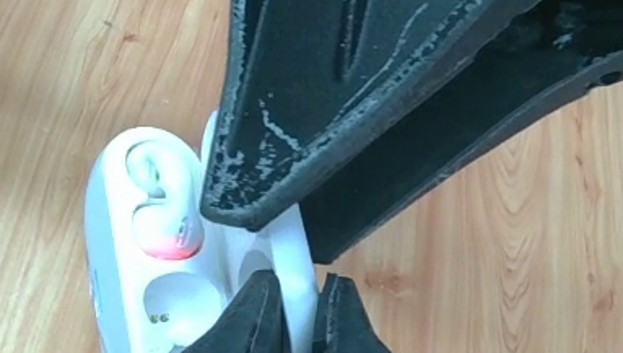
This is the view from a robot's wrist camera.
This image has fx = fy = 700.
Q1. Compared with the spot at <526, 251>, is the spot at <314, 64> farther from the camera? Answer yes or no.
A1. no

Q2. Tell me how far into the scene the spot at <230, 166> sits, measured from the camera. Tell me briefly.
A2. The depth is 133mm.

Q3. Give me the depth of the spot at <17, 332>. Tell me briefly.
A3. Roughly 353mm from the viewpoint.

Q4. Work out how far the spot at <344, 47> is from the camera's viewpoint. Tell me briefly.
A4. Approximately 127mm.

